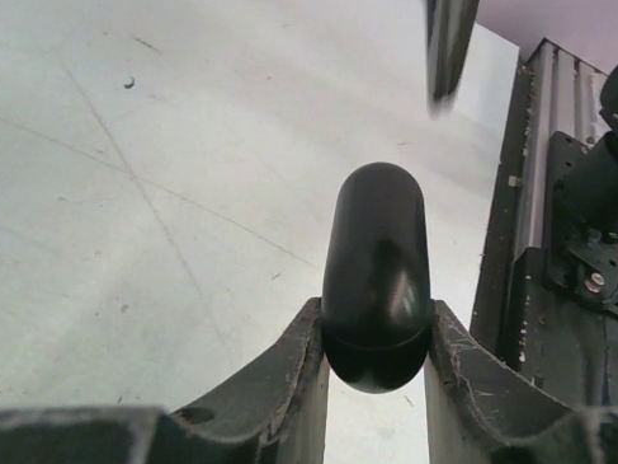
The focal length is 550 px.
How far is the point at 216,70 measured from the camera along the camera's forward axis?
39.8 cm

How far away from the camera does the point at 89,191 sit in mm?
300

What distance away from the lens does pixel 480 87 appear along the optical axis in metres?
0.51

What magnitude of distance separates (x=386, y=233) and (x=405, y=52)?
41.4cm

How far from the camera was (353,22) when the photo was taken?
508 millimetres

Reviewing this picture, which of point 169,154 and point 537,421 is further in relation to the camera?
point 169,154

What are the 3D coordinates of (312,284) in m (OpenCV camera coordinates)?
(0.003, 0.029, 0.302)

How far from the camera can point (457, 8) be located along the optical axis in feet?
0.36

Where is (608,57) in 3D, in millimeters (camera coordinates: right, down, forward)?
(365, -213, 620)

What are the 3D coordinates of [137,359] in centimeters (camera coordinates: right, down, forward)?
(-7.3, 5.5, 24.8)

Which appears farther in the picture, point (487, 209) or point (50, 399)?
point (487, 209)

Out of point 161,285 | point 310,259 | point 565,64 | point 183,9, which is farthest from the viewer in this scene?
point 565,64

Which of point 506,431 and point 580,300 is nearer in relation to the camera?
point 506,431

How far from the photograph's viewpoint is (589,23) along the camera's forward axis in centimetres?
60.5

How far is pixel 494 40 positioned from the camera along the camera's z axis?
59.2 centimetres

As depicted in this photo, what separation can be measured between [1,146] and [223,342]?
0.15 m

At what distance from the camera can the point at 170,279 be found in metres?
0.28

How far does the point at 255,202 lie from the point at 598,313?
0.24 m

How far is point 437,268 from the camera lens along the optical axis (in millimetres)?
338

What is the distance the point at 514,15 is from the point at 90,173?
53.8 cm

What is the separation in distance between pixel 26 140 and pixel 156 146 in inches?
2.51

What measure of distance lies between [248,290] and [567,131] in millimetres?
379

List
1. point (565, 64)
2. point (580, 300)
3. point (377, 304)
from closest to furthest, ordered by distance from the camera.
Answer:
1. point (377, 304)
2. point (580, 300)
3. point (565, 64)
